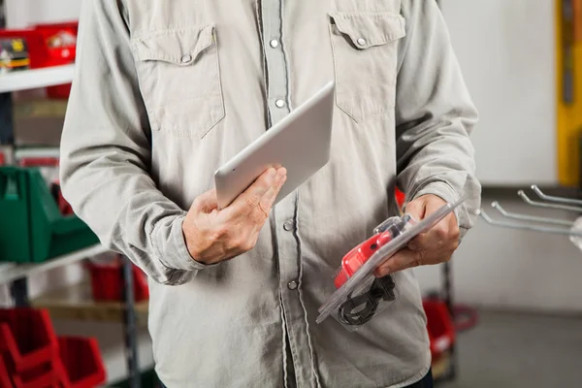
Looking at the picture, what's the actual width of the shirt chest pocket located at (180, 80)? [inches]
approximately 4.6 in
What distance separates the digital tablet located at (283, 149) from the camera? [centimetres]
approximately 150.1 cm
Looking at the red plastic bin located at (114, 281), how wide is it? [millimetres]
approximately 114 mm
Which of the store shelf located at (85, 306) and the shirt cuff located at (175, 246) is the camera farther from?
the store shelf
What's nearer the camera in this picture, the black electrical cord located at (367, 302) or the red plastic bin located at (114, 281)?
the black electrical cord
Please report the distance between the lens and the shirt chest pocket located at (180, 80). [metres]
approximately 1.695 m
